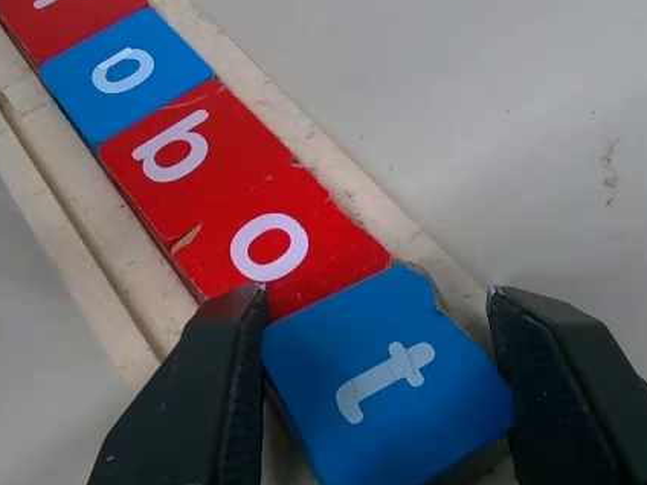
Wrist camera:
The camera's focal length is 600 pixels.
Input: What depth would a depth sensor at the camera report for the wooden tray at (96, 267)?
Output: Roughly 4.7 inches from the viewpoint.
Input: Could you check if pixel (2, 255) is closer to the camera than 2.4 inches? Write 1 for yes and 0 for no.
Output: 0
Input: Looking at this photo, what's the depth of pixel (496, 188)?
Output: Looks like 4.9 inches.
Input: How much extra distance from the camera does pixel (60, 144) have compared with pixel (322, 382)?
Output: Around 1.7 inches, I think.
